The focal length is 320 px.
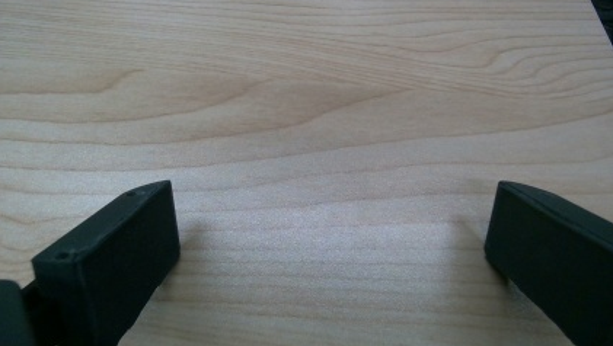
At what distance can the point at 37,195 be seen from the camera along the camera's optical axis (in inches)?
4.14

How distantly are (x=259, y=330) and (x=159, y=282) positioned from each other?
31mm

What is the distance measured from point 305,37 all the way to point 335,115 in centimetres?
4.4

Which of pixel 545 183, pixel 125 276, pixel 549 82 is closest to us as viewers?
pixel 125 276

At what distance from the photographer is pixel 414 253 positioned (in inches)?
3.84

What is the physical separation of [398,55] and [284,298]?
0.106 meters

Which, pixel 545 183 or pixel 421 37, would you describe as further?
pixel 421 37

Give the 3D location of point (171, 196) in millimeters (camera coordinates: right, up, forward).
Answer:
(-35, -6, 81)

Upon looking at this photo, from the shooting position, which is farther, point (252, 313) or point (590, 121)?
point (590, 121)

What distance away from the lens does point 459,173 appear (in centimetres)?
11.0

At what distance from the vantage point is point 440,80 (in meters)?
0.128

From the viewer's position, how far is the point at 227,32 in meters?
0.140

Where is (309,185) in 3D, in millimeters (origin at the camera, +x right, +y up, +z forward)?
(1, -4, 107)

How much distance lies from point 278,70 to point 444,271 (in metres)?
0.096

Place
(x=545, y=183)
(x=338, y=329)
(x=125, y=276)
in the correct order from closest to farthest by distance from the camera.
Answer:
(x=125, y=276) → (x=338, y=329) → (x=545, y=183)

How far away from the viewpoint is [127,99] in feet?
0.403

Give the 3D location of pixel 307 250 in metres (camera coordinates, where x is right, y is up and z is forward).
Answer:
(0.000, -0.024, 0.098)

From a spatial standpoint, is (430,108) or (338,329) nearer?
(338,329)

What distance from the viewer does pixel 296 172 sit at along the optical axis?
11.0 centimetres

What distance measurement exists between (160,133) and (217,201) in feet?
0.118

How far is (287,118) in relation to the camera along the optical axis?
0.391 ft

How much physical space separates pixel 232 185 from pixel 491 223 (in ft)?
0.257

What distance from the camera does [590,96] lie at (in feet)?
0.412
